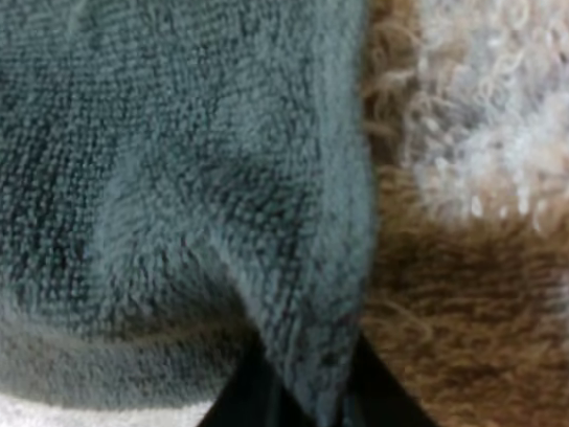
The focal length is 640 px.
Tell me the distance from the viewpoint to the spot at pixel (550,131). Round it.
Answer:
10 cm.
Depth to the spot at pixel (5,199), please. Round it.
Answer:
14 cm.
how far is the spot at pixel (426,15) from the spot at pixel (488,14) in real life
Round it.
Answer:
1 cm.
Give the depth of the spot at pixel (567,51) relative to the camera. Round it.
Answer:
9 cm.
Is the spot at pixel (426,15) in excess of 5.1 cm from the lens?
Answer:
Yes.
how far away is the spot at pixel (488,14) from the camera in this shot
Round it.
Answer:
9 cm.
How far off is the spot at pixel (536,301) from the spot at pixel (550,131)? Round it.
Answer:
3 cm.
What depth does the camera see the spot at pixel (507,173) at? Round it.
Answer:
10 cm.
